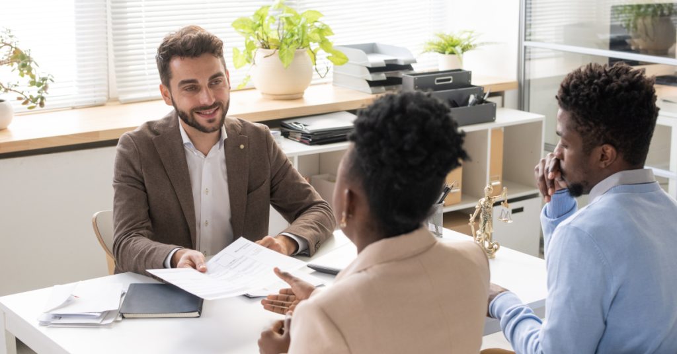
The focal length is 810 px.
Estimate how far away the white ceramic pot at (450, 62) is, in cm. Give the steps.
Edges: (437, 61), (462, 61)
Actual size across the line of sight: about 13.5 cm
Apparent size = 462 - 437 = 25 px
Distance from the camera = focal length * actual size / apparent size = 810 * 13.5 / 25 = 437.4 cm
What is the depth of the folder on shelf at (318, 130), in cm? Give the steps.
Edges: (280, 130), (355, 119)
Actual size across the line of sight: about 33.6 cm
Apparent size = sqrt((355 - 280)^2 + (130 - 119)^2) = 76 px
Distance from the camera = focal length * actual size / apparent size = 810 * 33.6 / 76 = 358.1 cm
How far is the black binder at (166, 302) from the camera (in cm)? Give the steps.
Edges: (122, 300), (203, 300)
Actual size across the line of sight: about 19.2 cm
Apparent size = 203 - 122 = 81 px
Distance from the camera = focal length * actual size / apparent size = 810 * 19.2 / 81 = 192.0 cm
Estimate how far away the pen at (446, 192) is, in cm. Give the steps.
Edges: (450, 184), (437, 204)
Actual size across the line of sight: about 6.8 cm
Apparent size = sqrt((450 - 437)^2 + (204 - 184)^2) = 24 px
Distance from the camera = focal length * actual size / apparent size = 810 * 6.8 / 24 = 229.5 cm
